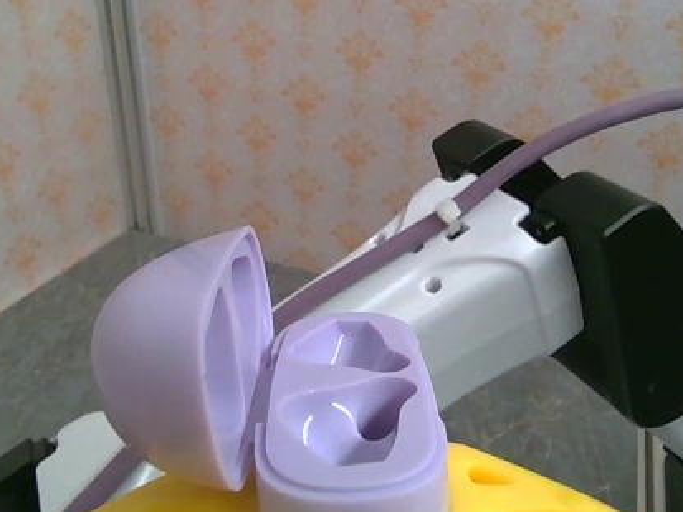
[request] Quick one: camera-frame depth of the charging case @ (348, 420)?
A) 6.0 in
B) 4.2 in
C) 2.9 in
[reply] C
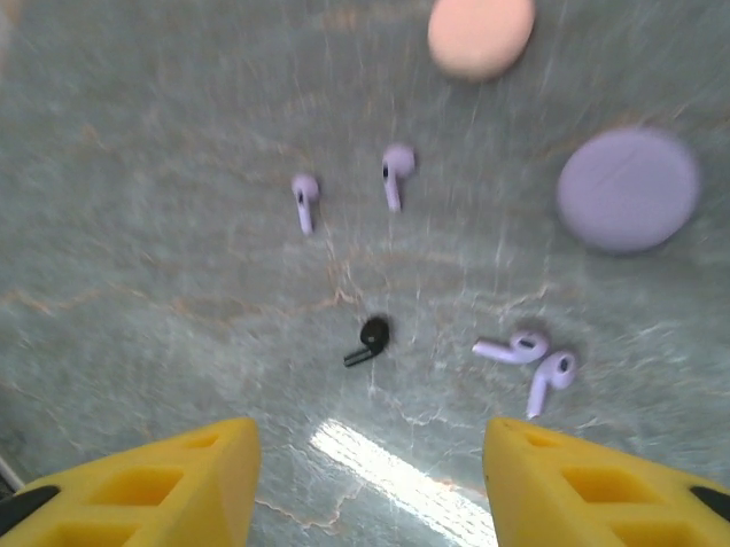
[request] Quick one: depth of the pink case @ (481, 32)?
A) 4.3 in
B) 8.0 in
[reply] B
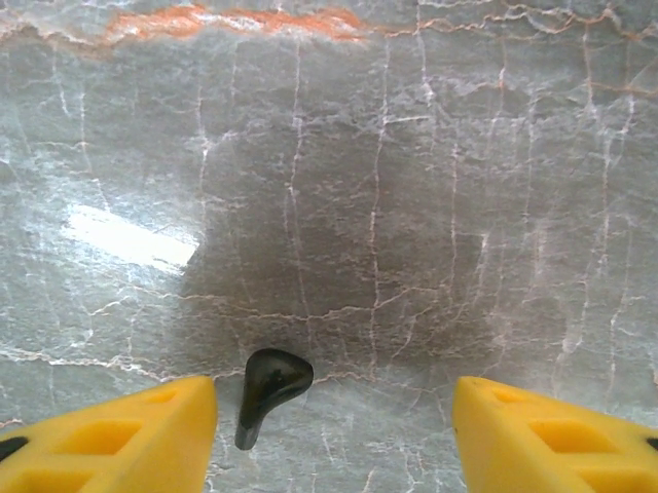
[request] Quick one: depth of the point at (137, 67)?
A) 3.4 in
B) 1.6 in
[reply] A
